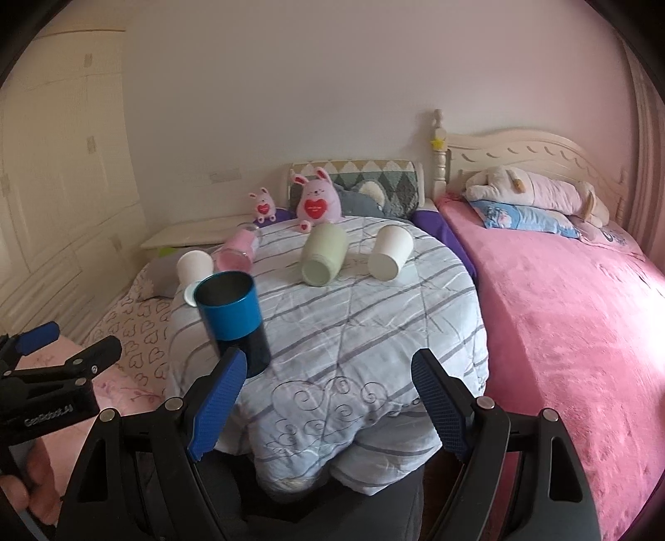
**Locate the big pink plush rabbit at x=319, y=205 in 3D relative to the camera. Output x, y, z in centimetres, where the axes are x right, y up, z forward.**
(-1.9, 19.3, 60.5)

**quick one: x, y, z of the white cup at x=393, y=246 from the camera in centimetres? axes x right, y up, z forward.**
(10.5, 6.1, 39.8)

